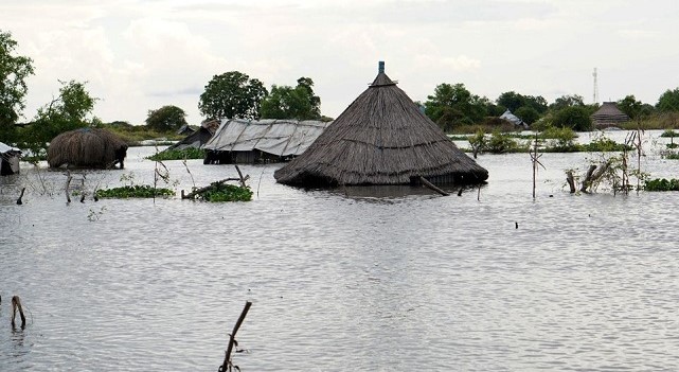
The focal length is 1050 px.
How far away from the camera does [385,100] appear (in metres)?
35.2

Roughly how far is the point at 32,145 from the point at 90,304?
4204 centimetres

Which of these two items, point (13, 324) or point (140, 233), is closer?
point (13, 324)

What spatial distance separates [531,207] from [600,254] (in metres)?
8.74

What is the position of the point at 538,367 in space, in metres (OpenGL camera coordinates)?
(2.05, -1.86, -10.80)

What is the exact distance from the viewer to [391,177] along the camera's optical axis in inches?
1289

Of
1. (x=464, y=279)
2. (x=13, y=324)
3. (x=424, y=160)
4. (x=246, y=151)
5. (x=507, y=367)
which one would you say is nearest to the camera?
(x=507, y=367)

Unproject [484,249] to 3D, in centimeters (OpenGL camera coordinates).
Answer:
(268, -117, -1942)

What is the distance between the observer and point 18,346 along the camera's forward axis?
12328mm

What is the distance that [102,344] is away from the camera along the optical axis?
12.3 metres

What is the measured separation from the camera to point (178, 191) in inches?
1406

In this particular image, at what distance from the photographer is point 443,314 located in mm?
13555

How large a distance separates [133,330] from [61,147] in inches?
1559

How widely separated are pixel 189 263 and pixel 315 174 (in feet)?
52.3

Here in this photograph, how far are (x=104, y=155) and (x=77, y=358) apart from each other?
137ft

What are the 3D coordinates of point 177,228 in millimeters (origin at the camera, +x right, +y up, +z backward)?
(-3732, -976, -24203)

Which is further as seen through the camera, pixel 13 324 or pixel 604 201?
pixel 604 201

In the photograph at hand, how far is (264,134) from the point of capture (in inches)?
2116

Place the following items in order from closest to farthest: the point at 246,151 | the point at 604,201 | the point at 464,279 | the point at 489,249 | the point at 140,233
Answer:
1. the point at 464,279
2. the point at 489,249
3. the point at 140,233
4. the point at 604,201
5. the point at 246,151

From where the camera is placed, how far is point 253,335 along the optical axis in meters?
12.6

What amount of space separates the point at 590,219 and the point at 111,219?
11.7 meters

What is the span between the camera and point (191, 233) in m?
23.1

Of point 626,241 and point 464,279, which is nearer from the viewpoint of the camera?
point 464,279
